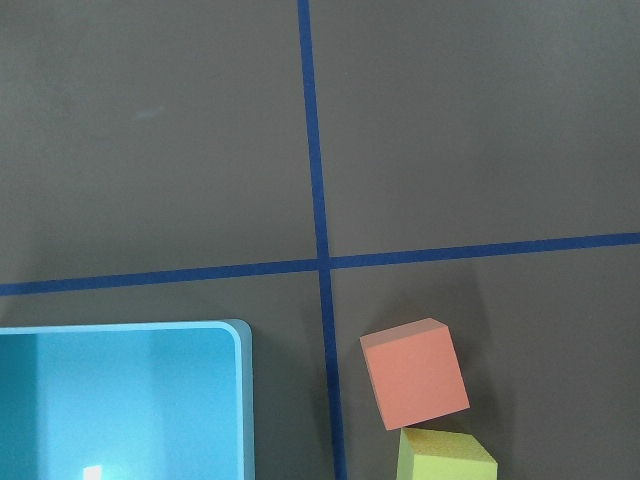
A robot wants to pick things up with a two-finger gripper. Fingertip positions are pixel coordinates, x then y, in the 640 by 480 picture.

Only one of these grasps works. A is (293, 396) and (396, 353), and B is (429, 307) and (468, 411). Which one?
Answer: B

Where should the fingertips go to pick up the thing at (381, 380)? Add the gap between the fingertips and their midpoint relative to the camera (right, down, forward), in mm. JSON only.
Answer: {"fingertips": [[359, 384], [464, 355]], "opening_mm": 84, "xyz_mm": [37, 100, 373]}

